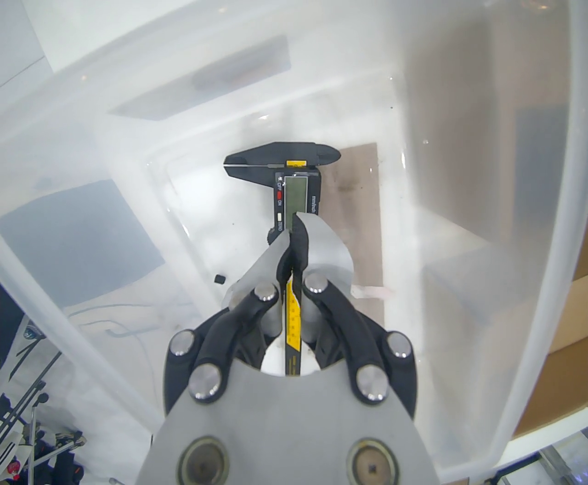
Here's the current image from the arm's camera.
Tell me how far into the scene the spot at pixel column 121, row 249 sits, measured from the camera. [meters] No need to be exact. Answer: 0.17 meters
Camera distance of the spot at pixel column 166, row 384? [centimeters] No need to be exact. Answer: 6 centimeters
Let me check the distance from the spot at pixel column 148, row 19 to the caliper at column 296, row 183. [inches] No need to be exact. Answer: 5 inches
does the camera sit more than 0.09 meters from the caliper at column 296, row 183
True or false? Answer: true
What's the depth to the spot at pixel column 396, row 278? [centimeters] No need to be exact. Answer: 19 centimeters
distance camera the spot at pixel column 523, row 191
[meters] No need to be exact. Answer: 0.08 meters
